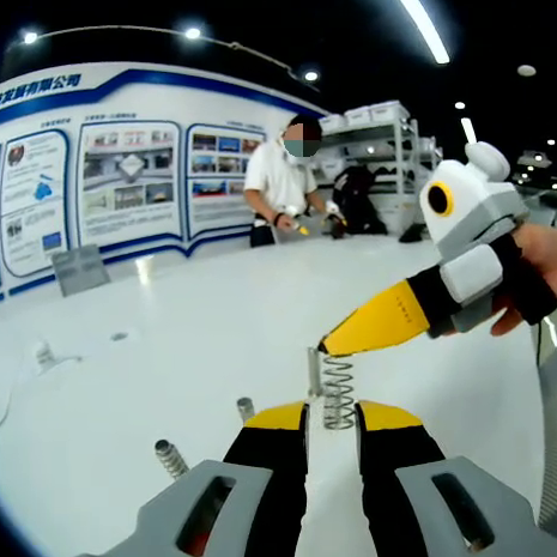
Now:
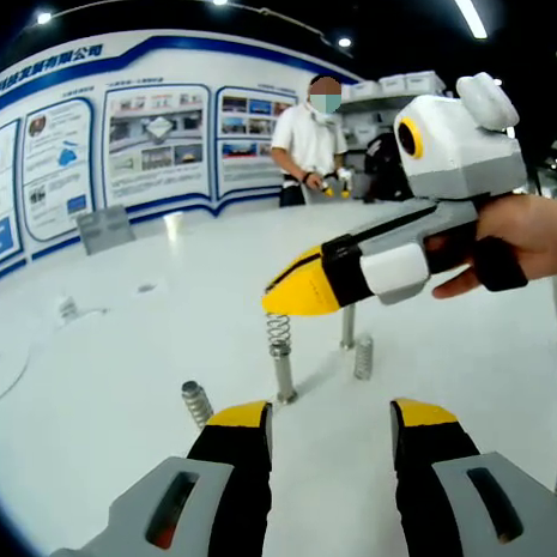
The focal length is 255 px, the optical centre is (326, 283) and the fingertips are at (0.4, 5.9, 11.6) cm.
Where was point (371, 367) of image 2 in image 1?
[343, 415]
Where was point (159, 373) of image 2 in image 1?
[135, 425]
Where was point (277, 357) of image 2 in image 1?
[242, 413]
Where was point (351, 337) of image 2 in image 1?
[319, 385]
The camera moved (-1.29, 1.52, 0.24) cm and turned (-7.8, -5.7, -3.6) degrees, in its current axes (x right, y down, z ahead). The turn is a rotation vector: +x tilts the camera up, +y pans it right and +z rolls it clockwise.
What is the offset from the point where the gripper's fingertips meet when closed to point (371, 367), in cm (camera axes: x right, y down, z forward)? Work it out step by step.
Same point in image 1: (343, 415)
Lens distortion: too large to triangulate
Estimated depth ≈ 22.9 cm
Right of the camera ≈ 4.2 cm
Down from the camera ≈ 8.0 cm
From the fingertips = (right, down, depth) − fingertips = (4.2, 8.0, 22.9) − (0.4, 5.9, 11.6) = (3.8, 2.1, 11.3) cm
Is that point where the fingertips would close? no
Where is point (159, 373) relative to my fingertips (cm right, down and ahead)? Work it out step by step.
Same point in image 1: (135, 425)
Lens distortion: too large to triangulate
Estimated depth ≈ 20.8 cm
Right of the camera ≈ -17.0 cm
Down from the camera ≈ 9.2 cm
From the fingertips = (right, down, depth) − fingertips = (-17.0, 9.2, 20.8) − (0.4, 5.9, 11.6) = (-17.4, 3.3, 9.2) cm
Is that point where the fingertips would close? no
